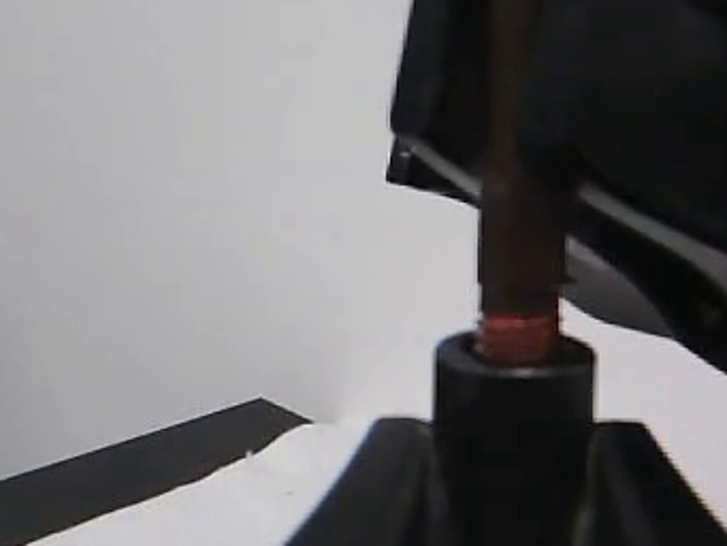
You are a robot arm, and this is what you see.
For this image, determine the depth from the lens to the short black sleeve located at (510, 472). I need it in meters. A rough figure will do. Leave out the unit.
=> 0.10
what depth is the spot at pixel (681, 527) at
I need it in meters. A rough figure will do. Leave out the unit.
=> 0.09
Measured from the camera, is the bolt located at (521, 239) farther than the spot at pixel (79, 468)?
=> no
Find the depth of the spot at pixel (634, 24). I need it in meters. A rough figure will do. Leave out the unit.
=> 0.10
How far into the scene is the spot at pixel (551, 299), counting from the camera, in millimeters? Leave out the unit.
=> 109
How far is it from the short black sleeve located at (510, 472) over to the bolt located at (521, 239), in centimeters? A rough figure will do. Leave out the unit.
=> 2
